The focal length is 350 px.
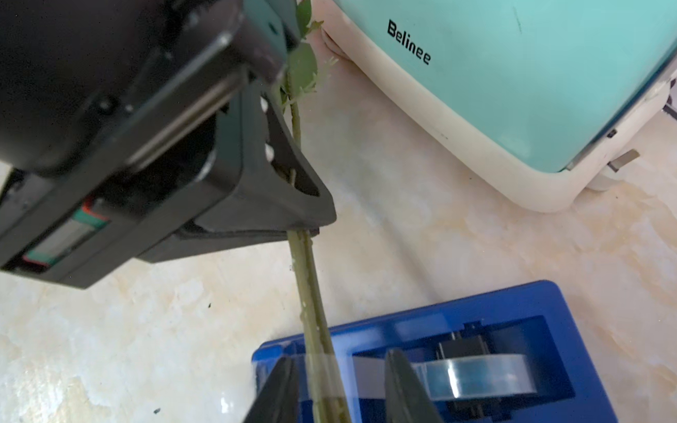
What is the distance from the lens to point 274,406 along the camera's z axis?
0.08 meters

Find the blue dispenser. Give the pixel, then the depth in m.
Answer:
(581, 360), 0.157 m

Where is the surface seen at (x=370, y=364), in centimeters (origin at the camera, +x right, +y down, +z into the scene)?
(1.4, 6.4, 16.6)

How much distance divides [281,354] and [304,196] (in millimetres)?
66

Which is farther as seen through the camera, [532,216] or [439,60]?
[532,216]

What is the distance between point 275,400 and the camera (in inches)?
3.15

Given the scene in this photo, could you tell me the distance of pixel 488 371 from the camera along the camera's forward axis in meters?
0.14

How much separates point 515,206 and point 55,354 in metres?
0.31

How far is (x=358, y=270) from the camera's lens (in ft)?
0.78

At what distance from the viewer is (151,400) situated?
0.20 m

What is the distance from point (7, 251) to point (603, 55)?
230 mm

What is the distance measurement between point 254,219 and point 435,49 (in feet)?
0.59

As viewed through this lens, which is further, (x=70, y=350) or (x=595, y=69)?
(x=70, y=350)

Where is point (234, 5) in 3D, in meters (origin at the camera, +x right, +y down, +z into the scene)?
(-0.019, -0.035, 0.060)

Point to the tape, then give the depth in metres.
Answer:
(480, 376), 0.137 metres

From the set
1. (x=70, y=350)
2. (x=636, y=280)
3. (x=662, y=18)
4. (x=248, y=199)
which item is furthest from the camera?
(x=636, y=280)

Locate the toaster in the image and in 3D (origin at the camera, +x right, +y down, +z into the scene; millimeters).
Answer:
(528, 11), at (96, -94, 166)

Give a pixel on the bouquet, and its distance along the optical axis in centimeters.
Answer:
[310,295], 12.9 centimeters

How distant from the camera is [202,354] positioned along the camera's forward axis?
214 mm

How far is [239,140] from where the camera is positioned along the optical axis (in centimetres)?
9.2

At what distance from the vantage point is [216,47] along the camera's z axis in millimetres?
59
